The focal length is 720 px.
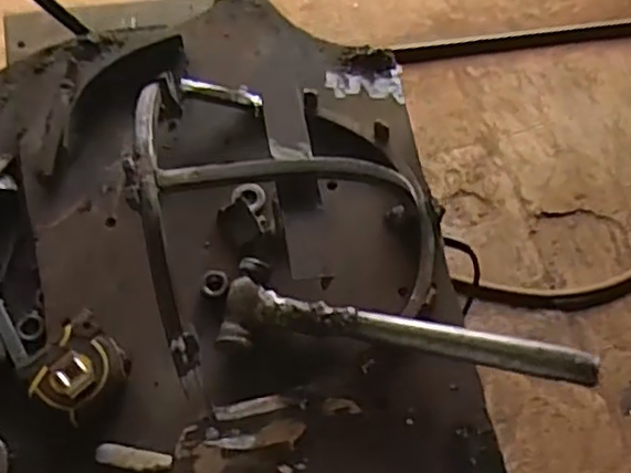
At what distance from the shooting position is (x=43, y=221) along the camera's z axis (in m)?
0.520

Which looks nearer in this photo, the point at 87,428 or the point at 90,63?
the point at 87,428

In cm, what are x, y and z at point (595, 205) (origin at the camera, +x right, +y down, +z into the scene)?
(57.0, -6.4, 145.7)

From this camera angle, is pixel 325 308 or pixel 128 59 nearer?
pixel 325 308

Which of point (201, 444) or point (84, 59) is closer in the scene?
point (201, 444)

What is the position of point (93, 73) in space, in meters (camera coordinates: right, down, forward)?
(-0.172, -0.126, 0.559)

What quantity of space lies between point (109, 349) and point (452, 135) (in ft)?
3.762

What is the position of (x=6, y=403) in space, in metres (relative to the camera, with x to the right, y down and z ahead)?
(-0.203, 0.110, 0.474)

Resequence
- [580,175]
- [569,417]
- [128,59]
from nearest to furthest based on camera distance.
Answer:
[128,59]
[569,417]
[580,175]

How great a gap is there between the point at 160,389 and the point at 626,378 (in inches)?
43.60

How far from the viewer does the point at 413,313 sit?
48.4 centimetres

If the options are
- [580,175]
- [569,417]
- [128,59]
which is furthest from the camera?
[580,175]

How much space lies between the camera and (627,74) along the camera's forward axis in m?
1.570

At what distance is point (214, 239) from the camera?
20.15 inches

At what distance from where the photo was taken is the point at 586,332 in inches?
53.69

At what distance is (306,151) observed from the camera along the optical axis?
0.437 m

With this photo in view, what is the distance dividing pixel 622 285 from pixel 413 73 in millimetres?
613

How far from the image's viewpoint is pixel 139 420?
462 millimetres

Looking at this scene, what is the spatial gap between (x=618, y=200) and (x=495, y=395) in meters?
0.488

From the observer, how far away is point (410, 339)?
0.458 meters

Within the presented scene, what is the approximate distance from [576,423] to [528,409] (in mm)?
88

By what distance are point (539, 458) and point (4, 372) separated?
1.038 meters

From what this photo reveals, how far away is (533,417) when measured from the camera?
1.295 meters
